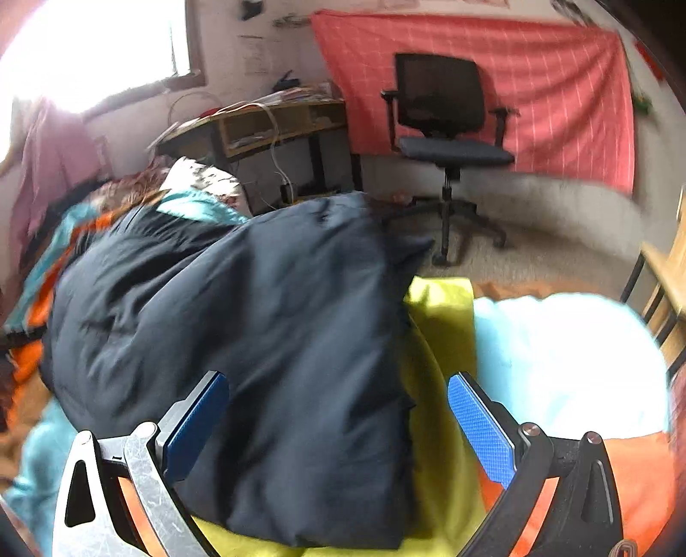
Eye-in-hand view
(1) Could you work out the distance between the black office chair at (446, 124) and the surface at (497, 172)? Reply in plain English.
Solution: Going straight from the black office chair at (446, 124) to the surface at (497, 172) covers 0.390 meters.
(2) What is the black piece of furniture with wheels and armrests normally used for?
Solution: Sitting on, often at a desk
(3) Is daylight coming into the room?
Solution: Yes, bright light is coming in at the upper left.
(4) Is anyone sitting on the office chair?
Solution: No, it's empty
(5) depth from camera for the black office chair at (446, 124)
Reply in plain English.
Solution: The camera's distance to the black office chair at (446, 124) comes out to 1.009 meters.
